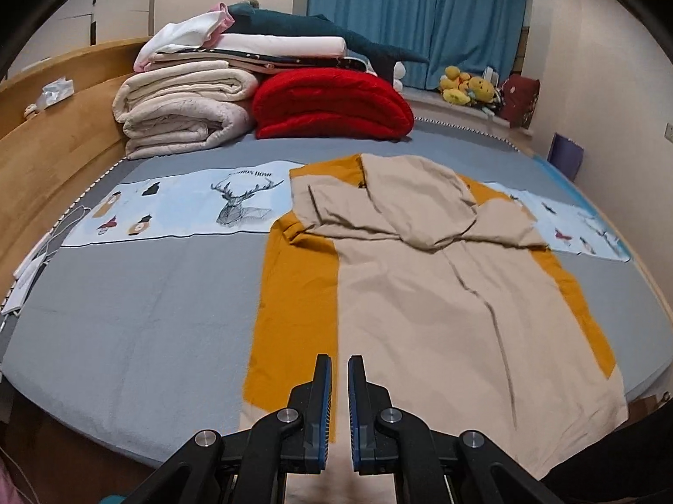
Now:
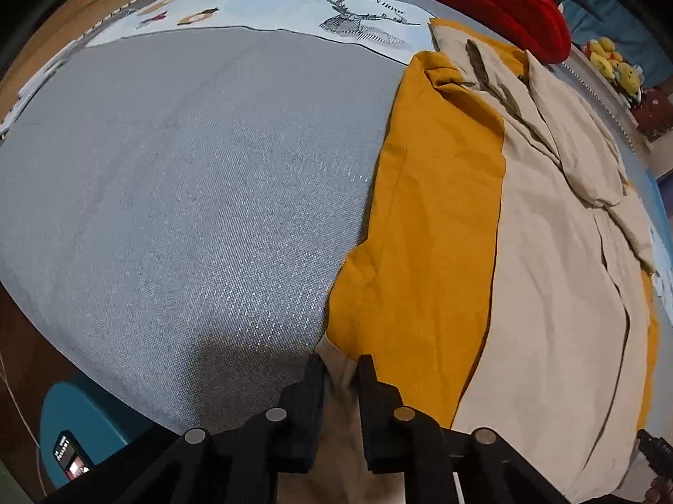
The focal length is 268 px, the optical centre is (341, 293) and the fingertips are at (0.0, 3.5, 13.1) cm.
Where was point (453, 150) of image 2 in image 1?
[299, 287]
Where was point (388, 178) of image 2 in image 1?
[259, 325]
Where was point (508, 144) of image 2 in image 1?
[342, 257]
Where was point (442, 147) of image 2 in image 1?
[291, 289]
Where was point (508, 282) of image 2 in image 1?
[345, 346]
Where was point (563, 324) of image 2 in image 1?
[408, 346]
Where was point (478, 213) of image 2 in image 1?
[316, 318]
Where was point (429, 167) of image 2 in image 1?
[281, 308]
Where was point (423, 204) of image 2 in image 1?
[278, 331]
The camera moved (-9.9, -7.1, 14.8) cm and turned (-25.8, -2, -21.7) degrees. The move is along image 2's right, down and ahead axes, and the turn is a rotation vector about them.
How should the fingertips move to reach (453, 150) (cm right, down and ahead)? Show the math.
Match in image 1: (299, 287)
Lens distortion: too large to triangulate
Estimated depth ≈ 18.0 cm
Right of the camera ≈ 9.1 cm
Down from the camera ≈ -11.5 cm
From the fingertips = (right, down, depth) - fingertips = (9.1, -11.5, 18.0) - (0.0, 3.5, 13.1) = (9.1, -15.0, 4.9) cm
If I closed now, would that point be between the fingertips? no
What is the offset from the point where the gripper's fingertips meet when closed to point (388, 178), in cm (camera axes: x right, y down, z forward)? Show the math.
Match in image 1: (259, 325)
Lens distortion: too large to triangulate
Estimated depth ≈ 15.8 cm
Right of the camera ≈ 3.0 cm
Down from the camera ≈ -7.3 cm
From the fingertips = (right, down, depth) - fingertips = (3.0, -7.3, 15.8) - (0.0, 3.5, 13.1) = (3.0, -10.8, 2.7) cm
If I closed now, would that point be between the fingertips? no
